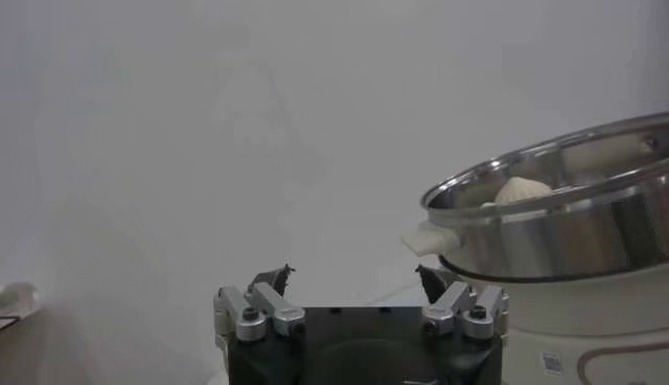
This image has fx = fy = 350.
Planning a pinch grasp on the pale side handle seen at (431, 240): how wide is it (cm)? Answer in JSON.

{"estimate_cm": 6.0}

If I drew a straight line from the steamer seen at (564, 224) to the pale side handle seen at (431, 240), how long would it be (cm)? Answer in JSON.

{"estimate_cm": 11.4}

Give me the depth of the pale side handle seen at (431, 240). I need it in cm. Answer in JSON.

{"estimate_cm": 34.0}

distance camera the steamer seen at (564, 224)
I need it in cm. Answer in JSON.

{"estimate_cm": 26.9}

